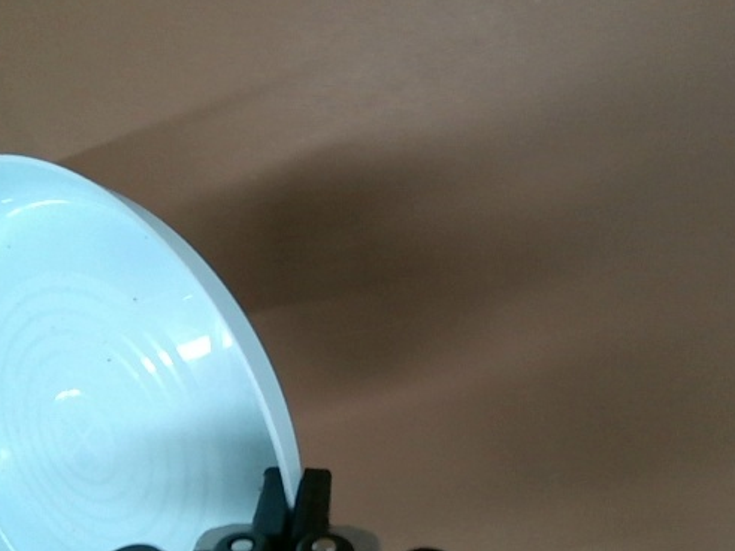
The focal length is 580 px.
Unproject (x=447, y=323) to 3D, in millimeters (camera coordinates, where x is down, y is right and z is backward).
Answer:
(40, 66, -481)

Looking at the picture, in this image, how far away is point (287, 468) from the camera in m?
0.14

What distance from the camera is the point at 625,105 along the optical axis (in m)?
0.42

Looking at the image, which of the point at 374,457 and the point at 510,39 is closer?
the point at 510,39

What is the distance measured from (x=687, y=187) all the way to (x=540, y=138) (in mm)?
112

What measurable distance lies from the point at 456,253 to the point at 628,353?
160 mm

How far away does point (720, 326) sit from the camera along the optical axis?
45.5cm

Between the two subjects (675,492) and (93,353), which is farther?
(675,492)

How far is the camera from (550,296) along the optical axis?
46.4 cm

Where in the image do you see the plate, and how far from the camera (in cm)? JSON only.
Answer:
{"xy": [51, 399], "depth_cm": 19.9}

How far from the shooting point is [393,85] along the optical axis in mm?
436

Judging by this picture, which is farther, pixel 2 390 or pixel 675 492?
pixel 675 492

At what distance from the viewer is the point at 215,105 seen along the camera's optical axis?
45.6 cm

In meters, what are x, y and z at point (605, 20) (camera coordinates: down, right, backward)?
(-0.175, 0.163, -0.407)

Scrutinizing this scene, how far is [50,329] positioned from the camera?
0.631 feet

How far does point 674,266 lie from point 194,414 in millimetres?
395

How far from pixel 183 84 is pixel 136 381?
1.099 ft

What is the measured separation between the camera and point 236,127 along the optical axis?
458mm
